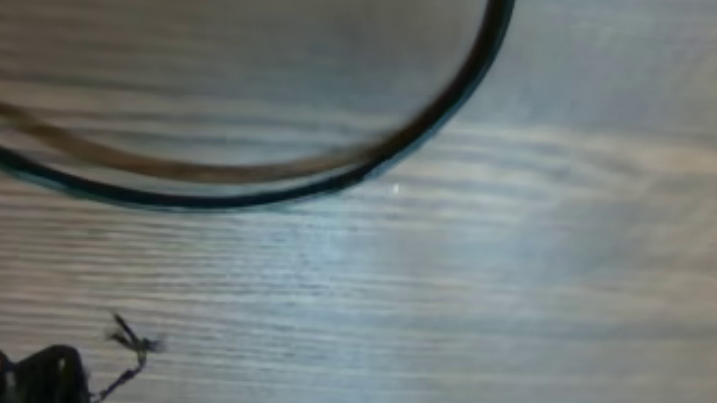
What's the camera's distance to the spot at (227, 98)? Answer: roughly 7.0 inches
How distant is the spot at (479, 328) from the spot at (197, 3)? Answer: roughly 5.2 inches
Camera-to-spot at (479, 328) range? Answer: roughly 9.0 inches
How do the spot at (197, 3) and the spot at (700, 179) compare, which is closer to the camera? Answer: the spot at (197, 3)
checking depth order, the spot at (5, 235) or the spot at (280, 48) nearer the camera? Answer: the spot at (280, 48)
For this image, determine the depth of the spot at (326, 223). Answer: roughly 7.9 inches
